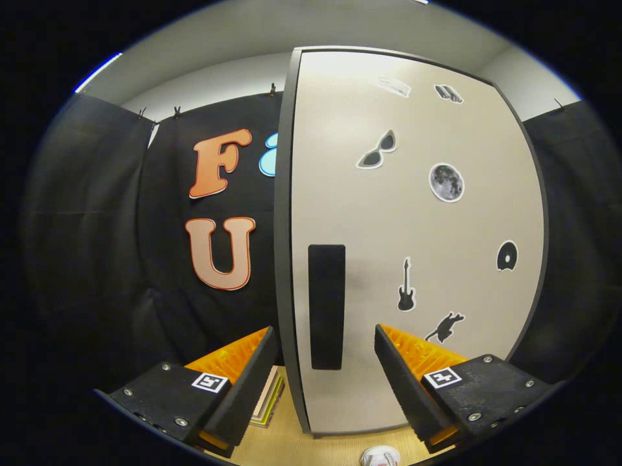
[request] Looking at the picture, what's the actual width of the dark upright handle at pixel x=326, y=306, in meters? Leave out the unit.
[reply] 0.030
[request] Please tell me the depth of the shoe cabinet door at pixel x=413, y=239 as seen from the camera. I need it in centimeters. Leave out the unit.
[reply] 18.5
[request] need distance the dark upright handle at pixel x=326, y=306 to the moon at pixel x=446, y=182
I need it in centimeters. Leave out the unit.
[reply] 18.0
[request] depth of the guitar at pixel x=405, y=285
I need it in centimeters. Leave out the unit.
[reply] 18.8
